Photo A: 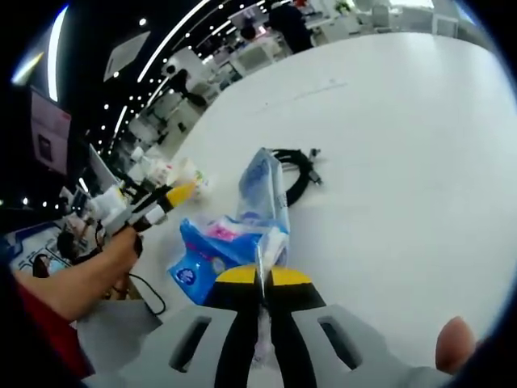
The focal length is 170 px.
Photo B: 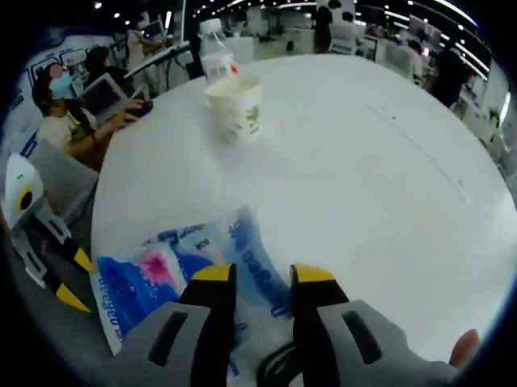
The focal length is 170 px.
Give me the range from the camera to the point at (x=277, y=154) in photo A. about 27.2cm
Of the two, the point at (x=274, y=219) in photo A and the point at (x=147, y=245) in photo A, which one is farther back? the point at (x=147, y=245) in photo A
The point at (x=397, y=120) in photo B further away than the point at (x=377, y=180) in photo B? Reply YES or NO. YES
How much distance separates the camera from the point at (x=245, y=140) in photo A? about 39.2cm
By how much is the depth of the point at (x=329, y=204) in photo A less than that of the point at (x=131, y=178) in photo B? 3.6cm
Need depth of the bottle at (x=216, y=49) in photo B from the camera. about 18.6cm
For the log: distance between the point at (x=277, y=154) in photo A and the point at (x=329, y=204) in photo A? about 12.2cm
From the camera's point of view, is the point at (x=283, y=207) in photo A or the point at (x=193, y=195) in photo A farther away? the point at (x=193, y=195) in photo A
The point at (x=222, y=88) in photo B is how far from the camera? about 19.7cm
